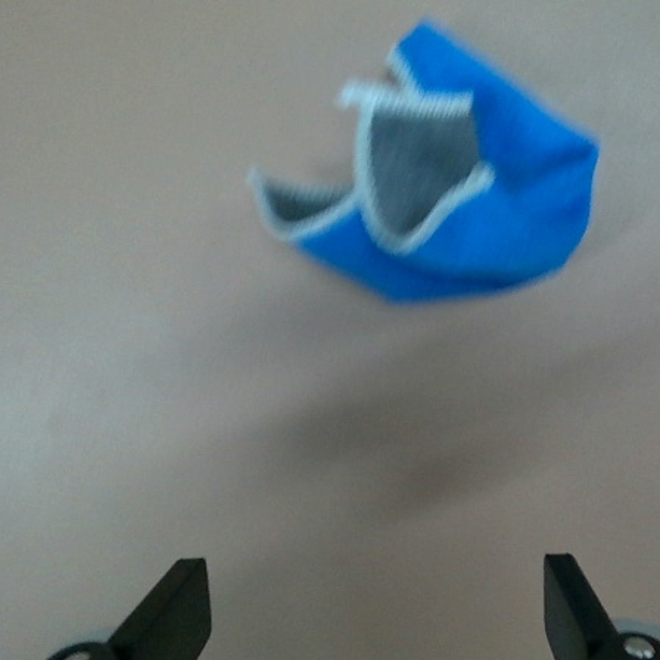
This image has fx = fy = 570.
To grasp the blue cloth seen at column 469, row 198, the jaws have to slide right.
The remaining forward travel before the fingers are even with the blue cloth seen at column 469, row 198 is 7cm.
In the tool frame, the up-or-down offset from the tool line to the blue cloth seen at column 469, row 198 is 11cm up.
